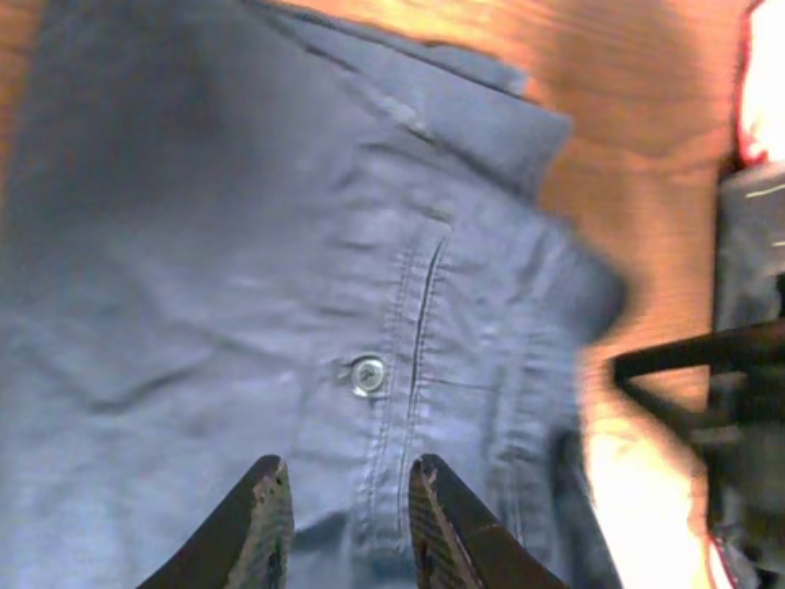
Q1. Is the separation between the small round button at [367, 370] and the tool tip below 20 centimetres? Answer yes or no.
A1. yes

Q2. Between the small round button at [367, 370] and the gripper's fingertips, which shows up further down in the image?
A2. the gripper's fingertips

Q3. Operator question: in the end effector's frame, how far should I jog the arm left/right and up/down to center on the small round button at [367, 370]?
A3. right by 0.8 centimetres, down by 7.2 centimetres

